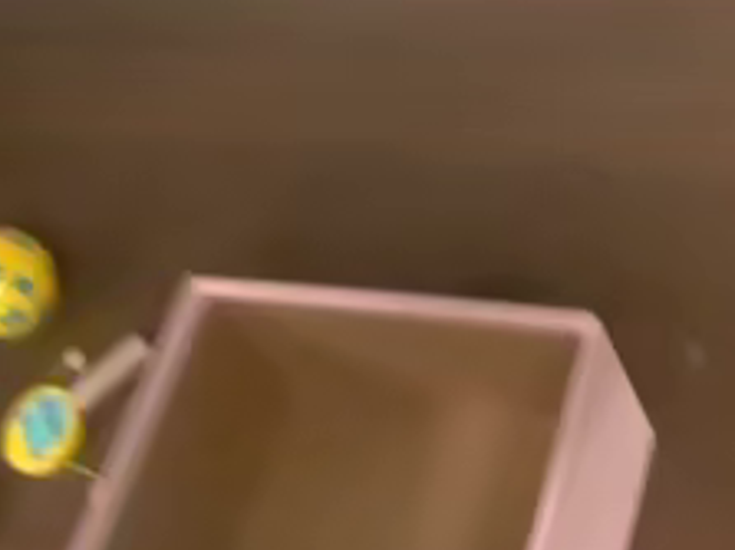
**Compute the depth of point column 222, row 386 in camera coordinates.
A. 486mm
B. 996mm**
A

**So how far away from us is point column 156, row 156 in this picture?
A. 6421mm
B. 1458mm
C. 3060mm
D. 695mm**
D

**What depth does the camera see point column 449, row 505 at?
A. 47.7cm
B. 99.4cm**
A

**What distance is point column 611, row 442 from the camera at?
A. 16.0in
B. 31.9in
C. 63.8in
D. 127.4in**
A

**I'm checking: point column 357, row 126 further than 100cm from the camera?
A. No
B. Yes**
A

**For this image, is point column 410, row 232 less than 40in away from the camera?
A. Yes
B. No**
A

